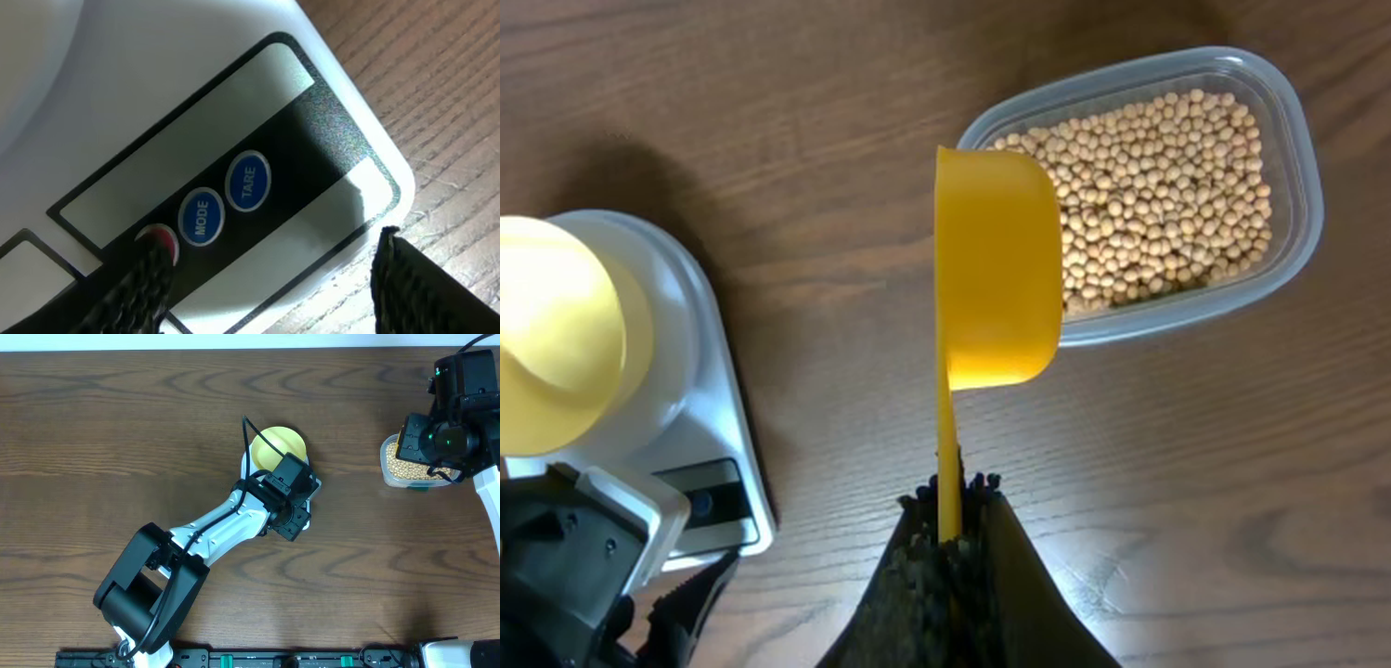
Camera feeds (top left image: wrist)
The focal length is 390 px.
[request] I need to know whether the white scale located at x=67, y=83 is less than 0.08 m from the hand's fingertips. (Y/N)
[reply] Y.
